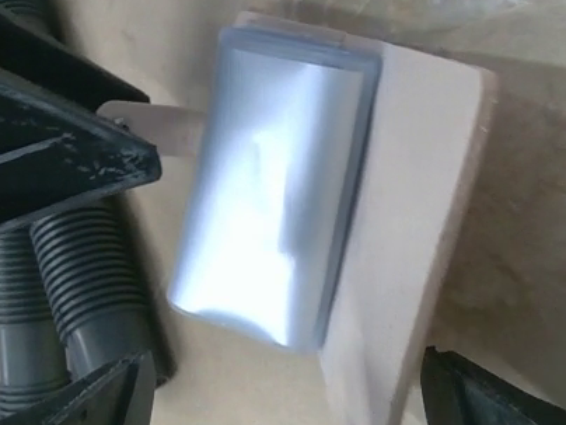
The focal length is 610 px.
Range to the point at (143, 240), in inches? 12.5
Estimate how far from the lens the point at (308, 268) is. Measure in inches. 7.4
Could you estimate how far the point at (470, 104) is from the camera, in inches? 4.5
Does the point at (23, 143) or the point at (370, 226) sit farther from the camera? point at (23, 143)
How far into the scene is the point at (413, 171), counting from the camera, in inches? 5.5
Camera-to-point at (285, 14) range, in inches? 8.6
